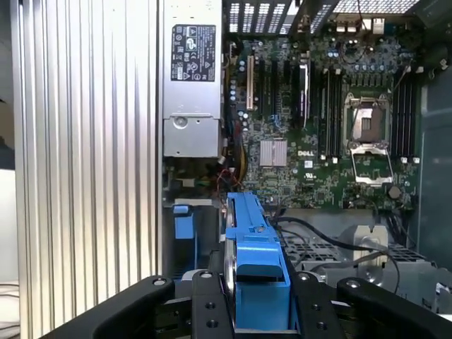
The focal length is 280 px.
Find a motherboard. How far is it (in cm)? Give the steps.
Position in the image: (371, 88)
Edge pixels: (322, 208), (325, 35)
Size in the image = √((325 − 322)² + (208 − 35)²) = 173 px
Real size ≈ 29.1 cm
Depth = focal length × real size ÷ size in the image = 280 × 29.1 ÷ 173 = 47.1 cm
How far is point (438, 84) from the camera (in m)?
0.439
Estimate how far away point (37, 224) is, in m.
0.512
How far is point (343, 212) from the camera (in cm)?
48.8
